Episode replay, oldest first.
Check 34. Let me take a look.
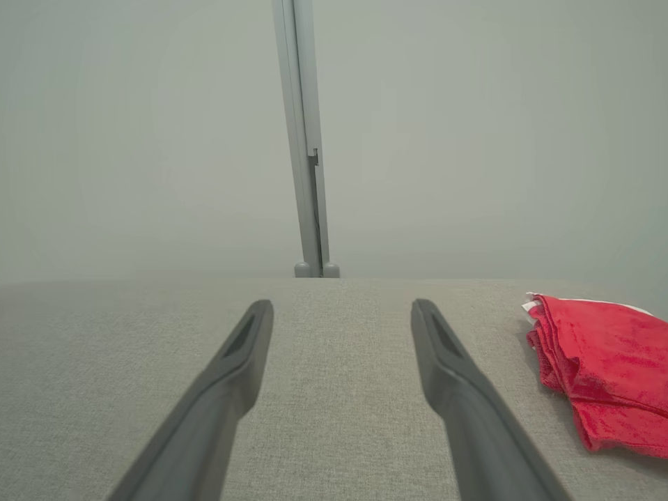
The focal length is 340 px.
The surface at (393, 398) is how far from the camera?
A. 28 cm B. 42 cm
A
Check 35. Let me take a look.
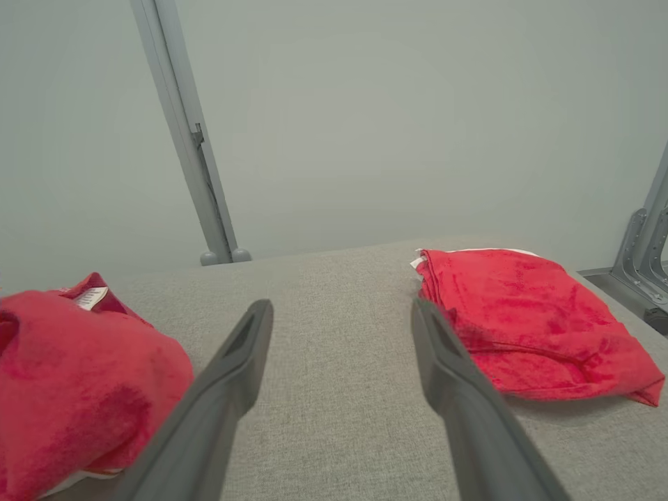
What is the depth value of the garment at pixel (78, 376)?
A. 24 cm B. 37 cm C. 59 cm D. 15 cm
D
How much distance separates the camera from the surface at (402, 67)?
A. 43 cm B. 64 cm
B
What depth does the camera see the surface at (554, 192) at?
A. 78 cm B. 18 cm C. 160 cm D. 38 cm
A
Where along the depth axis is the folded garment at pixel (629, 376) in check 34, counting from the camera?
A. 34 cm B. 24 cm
B
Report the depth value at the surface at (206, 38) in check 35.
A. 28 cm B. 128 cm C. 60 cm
C
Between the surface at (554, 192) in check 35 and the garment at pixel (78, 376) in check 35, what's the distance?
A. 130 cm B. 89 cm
B
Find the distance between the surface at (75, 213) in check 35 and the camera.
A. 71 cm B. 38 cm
A
